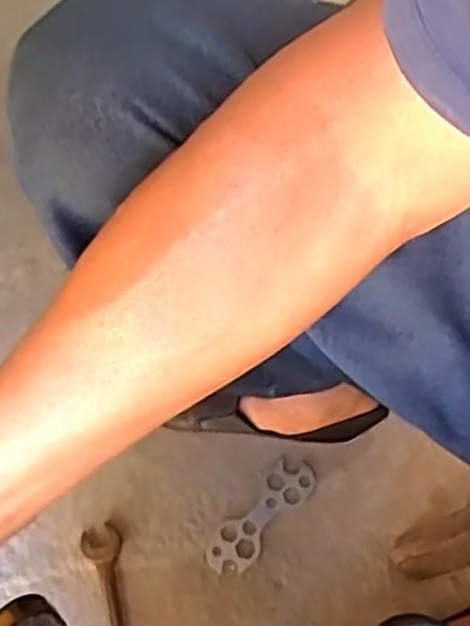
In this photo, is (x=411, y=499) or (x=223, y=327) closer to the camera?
(x=223, y=327)

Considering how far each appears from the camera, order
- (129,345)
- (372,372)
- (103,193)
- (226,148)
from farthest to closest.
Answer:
(372,372)
(103,193)
(129,345)
(226,148)

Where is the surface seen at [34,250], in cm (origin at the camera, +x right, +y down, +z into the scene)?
(-20.2, -6.3, 72.9)

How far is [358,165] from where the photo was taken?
0.24m

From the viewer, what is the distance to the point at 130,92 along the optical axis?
27.6cm

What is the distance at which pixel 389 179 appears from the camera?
24.0cm

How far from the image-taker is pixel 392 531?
26.63 inches

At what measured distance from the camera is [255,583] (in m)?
0.65

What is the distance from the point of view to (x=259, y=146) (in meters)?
0.23

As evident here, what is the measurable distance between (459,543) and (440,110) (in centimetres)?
45.5

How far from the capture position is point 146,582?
2.082 ft

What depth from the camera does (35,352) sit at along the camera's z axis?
280 mm

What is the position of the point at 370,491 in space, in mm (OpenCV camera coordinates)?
(127, 169, 694)

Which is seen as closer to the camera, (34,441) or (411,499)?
(34,441)

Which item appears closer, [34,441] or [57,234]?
[34,441]

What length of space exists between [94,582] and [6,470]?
385 millimetres

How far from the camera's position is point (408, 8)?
21.5 cm

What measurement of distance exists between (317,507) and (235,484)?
0.08 m

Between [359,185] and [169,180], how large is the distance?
0.07 meters

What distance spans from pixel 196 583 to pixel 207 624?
0.116 feet

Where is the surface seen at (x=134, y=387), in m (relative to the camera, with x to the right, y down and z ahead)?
(-0.038, 0.029, 0.277)

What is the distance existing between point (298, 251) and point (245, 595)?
479mm

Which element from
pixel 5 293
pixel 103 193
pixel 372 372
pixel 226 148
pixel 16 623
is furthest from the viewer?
pixel 5 293
